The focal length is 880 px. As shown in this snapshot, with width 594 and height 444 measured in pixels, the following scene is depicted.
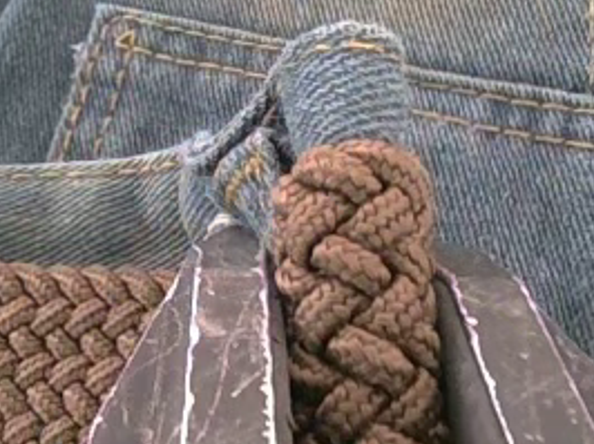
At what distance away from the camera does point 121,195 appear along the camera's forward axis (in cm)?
11.8

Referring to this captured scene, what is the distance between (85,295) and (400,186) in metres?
0.044

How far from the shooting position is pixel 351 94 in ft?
0.305

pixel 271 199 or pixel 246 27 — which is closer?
pixel 271 199

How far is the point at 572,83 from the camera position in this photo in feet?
0.434

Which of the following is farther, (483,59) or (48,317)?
(483,59)

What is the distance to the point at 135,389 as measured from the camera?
67 mm

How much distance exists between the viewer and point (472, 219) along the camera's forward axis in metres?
0.127

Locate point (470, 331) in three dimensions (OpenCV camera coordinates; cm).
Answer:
(1.4, 0.9, 7.2)

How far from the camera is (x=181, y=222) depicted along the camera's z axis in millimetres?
115

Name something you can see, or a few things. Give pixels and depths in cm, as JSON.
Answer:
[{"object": "braided strap", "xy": [356, 320], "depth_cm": 7.6}]

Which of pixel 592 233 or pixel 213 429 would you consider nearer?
pixel 213 429

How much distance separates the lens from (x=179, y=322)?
7.1cm

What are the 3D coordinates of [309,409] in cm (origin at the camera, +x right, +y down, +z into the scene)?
(0.1, 1.6, 7.4)

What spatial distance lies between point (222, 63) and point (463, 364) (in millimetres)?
83

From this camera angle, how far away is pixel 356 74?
9.4 centimetres
